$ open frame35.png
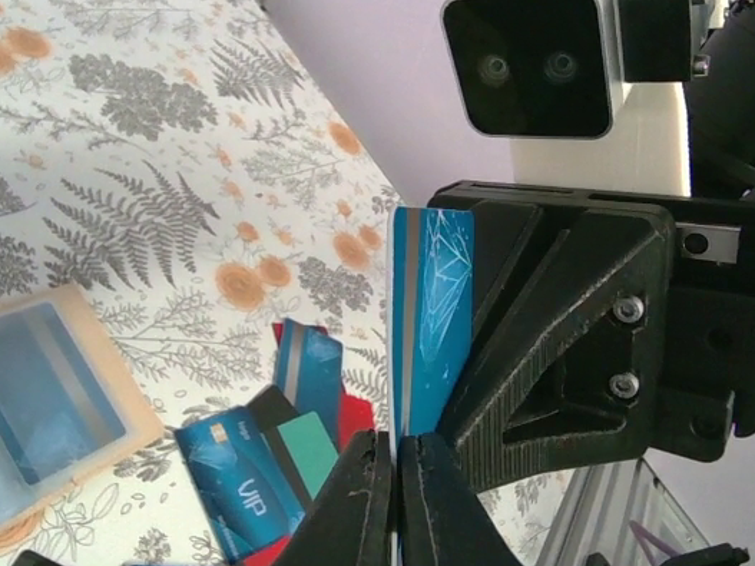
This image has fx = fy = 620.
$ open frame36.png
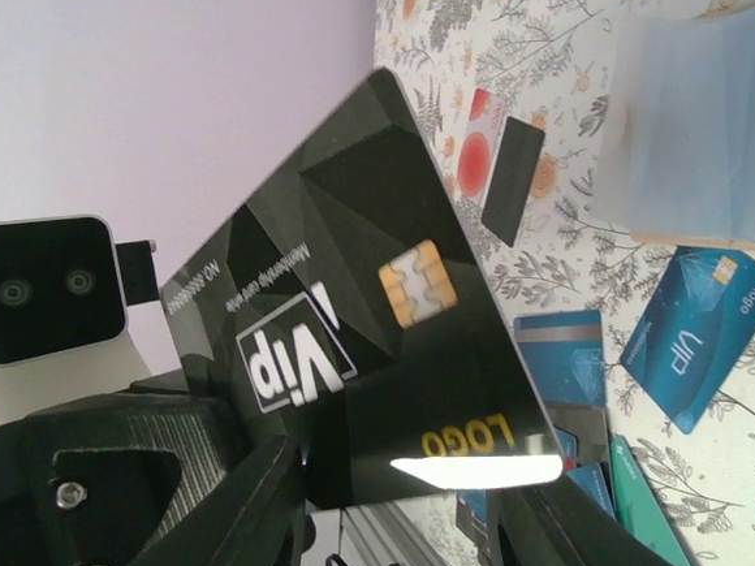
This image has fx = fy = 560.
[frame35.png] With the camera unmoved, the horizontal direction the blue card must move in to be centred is right.
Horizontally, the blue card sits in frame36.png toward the right.
